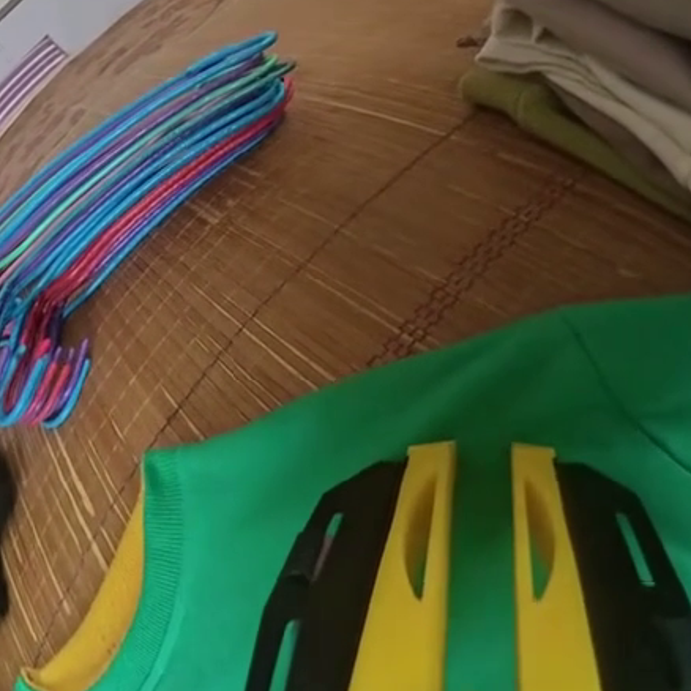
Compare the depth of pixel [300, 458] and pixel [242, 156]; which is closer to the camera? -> pixel [300, 458]
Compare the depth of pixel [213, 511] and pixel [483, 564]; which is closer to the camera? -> pixel [483, 564]
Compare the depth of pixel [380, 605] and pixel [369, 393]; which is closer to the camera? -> pixel [380, 605]
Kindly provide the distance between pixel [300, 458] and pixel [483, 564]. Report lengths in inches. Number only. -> 4.0
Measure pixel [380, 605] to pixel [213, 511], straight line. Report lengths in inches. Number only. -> 6.6
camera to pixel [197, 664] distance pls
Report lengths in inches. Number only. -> 7.4
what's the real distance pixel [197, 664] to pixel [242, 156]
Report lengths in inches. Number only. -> 15.2
